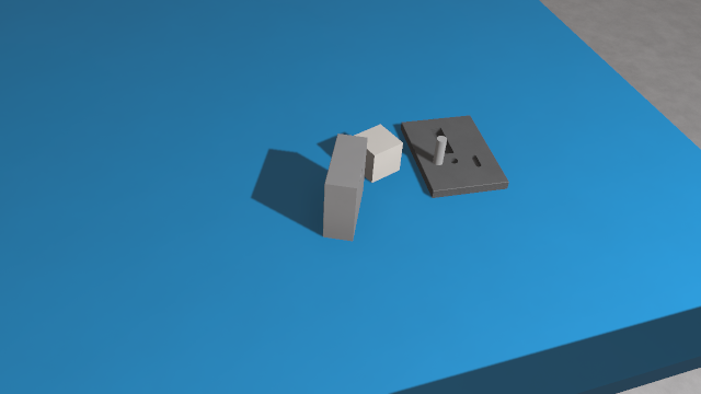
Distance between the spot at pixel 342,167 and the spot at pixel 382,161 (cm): 10.3
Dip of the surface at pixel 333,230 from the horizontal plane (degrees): 90
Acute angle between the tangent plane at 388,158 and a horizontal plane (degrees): 90
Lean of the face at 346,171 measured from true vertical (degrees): 90
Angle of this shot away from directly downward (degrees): 47
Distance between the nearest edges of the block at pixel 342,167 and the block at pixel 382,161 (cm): 1.7
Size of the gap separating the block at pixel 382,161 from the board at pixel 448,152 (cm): 2.4
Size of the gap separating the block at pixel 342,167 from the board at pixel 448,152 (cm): 7.7
